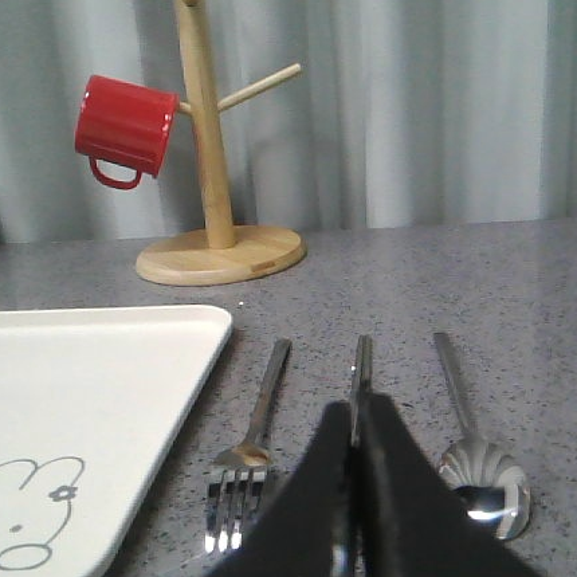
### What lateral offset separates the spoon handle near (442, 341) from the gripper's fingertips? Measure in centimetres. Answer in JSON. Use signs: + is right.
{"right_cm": 5.4}

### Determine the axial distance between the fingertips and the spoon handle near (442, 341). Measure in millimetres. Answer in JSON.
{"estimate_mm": 271}

